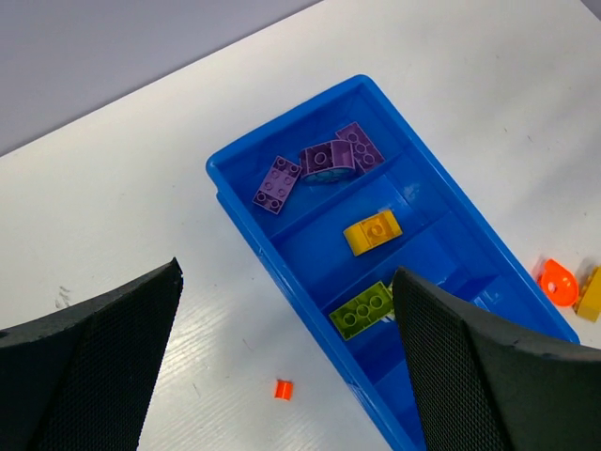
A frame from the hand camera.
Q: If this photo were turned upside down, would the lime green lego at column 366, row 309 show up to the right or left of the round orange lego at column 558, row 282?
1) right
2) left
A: 1
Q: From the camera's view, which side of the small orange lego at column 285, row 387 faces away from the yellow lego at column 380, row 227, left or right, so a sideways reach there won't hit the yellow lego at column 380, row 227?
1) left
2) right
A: 1
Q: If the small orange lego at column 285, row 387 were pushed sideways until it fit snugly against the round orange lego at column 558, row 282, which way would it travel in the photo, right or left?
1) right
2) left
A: 1
